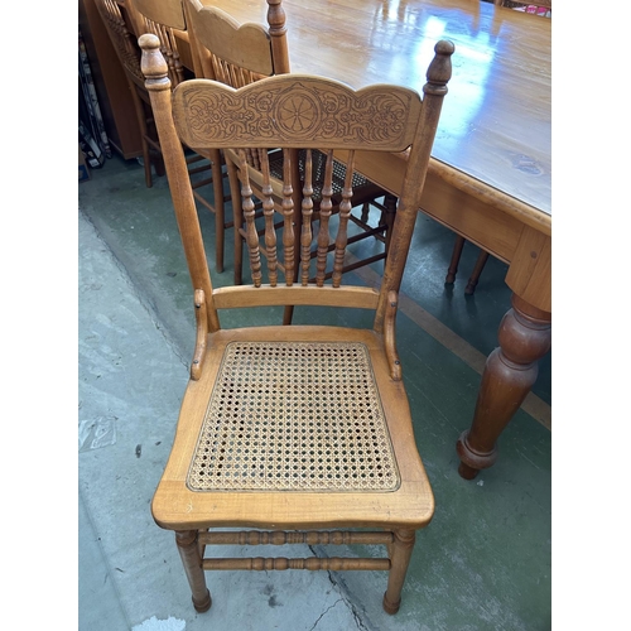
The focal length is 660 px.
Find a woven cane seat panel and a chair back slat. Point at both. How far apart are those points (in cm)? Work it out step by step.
Woven cane seat panel: pixel (293, 420), depth ≈ 117.4 cm
Chair back slat: pixel (307, 220), depth ≈ 122.4 cm
Difference across the image ≈ 36.4 cm
Depth difference = 122.4 − 117.4 = 5.0 cm
Distance = √(difference across the image² + depth difference²) = √(36.4² + 5.0²) = 36.7 cm
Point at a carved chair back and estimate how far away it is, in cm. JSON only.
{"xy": [288, 133], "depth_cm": 112.1}
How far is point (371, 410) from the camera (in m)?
1.19
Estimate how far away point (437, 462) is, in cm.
161.3
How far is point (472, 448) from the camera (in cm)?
148.5
